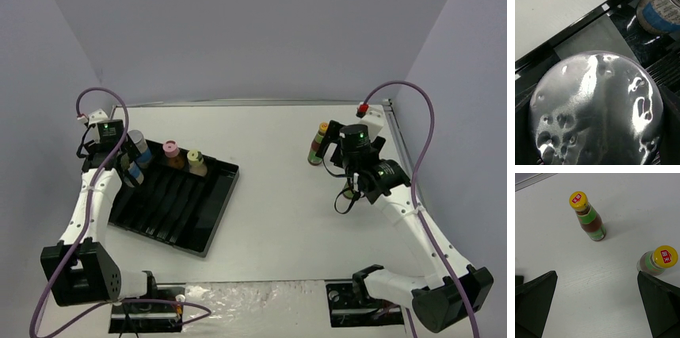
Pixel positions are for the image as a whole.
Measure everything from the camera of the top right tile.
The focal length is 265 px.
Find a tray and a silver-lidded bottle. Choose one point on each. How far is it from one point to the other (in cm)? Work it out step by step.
Tray: at (593, 40), depth ~ 33.0 cm
Silver-lidded bottle: at (595, 120), depth ~ 10.4 cm
Gap across the image ~ 5.1 cm
Depth gap = 33.0 - 10.4 = 22.6 cm
Distance = sqrt(gap across the image**2 + depth gap**2) = sqrt(5.1**2 + 22.6**2) = 23.2 cm
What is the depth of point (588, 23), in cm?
32.5
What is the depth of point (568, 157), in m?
0.103
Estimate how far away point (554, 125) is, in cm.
10.5
